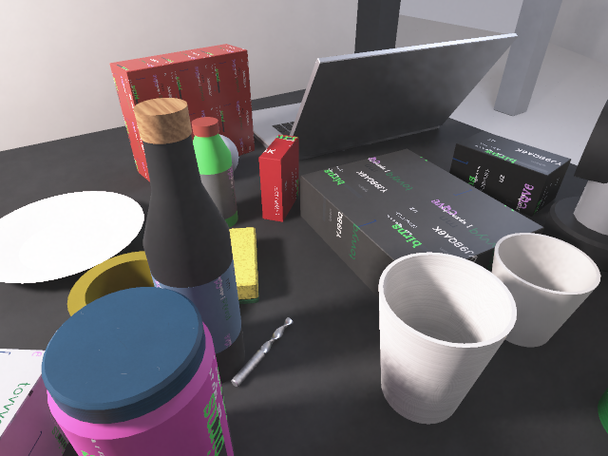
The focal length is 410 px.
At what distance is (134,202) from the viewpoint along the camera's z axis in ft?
1.79

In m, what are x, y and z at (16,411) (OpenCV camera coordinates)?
(-0.178, 0.114, 0.255)

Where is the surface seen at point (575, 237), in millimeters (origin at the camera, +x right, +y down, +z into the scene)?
(310, 11, 470)

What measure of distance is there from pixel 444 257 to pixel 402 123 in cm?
46.8

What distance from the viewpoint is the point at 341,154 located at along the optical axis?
719mm

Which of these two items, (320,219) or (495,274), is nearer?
(495,274)

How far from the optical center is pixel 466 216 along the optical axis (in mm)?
448

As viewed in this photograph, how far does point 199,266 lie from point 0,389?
0.15m

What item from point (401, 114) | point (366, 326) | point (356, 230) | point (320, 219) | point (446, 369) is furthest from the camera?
point (401, 114)

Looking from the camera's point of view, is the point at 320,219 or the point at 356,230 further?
the point at 320,219

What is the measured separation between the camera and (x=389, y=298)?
0.32 metres

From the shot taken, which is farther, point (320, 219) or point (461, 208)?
point (320, 219)

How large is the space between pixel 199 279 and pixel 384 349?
0.14 meters

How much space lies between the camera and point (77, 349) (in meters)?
0.20

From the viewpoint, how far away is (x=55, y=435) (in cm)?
29.3

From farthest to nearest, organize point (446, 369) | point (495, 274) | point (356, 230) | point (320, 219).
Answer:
point (320, 219) > point (356, 230) > point (495, 274) > point (446, 369)

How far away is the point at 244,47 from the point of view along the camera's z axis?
0.89 metres

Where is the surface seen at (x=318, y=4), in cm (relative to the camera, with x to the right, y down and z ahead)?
(3.4, -50.9, 93.5)

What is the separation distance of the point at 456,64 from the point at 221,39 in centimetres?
48.2

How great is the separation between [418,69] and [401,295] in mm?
398

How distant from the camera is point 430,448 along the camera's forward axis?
0.31 meters

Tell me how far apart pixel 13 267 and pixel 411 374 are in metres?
0.44

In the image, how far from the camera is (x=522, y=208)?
0.56 metres
